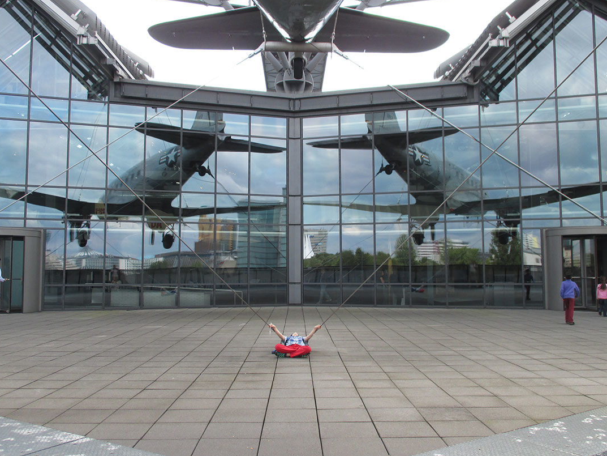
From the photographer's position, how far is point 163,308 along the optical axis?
743 inches

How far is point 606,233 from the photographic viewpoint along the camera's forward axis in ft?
55.5

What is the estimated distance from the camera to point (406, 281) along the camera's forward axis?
1939 cm

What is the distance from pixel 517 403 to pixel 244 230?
1511cm

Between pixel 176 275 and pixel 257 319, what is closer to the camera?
pixel 257 319

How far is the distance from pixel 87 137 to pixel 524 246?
17.1 m

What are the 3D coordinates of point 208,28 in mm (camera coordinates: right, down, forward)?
(-2660, -5573, 13492)

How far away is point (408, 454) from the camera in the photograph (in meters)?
4.30

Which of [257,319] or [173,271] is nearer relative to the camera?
[257,319]

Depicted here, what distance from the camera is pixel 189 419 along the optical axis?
5.32 meters

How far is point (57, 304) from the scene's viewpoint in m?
18.0

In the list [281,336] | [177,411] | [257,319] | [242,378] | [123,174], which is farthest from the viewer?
[123,174]

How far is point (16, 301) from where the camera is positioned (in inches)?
687

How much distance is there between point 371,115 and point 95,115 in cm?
1110

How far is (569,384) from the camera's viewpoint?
679 centimetres

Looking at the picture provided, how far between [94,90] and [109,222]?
5.18 meters

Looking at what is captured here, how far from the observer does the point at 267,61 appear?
28296mm

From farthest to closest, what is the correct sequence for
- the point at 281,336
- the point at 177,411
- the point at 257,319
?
1. the point at 257,319
2. the point at 281,336
3. the point at 177,411

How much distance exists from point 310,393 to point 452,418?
1.91 metres

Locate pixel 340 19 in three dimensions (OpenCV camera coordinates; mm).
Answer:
(1068, -5958, 13787)

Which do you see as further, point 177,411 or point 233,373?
point 233,373

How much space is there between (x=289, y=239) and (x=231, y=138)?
490 centimetres

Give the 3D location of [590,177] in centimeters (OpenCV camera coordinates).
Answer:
(1060, -188, 1776)
